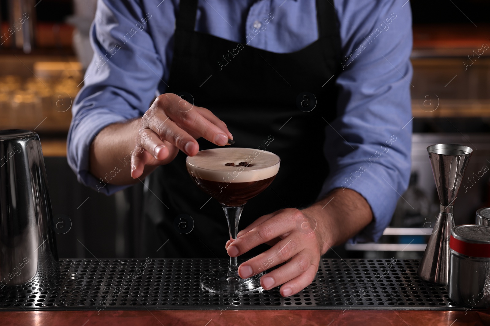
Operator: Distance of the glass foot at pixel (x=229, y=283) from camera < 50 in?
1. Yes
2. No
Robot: 1
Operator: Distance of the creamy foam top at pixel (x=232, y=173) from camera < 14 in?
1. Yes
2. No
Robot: 2
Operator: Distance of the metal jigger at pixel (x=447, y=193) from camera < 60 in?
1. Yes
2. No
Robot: 1
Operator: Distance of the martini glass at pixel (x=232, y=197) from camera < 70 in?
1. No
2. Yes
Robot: 2
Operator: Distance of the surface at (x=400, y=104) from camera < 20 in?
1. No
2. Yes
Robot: 1
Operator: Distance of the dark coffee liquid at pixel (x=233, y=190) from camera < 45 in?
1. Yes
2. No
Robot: 1
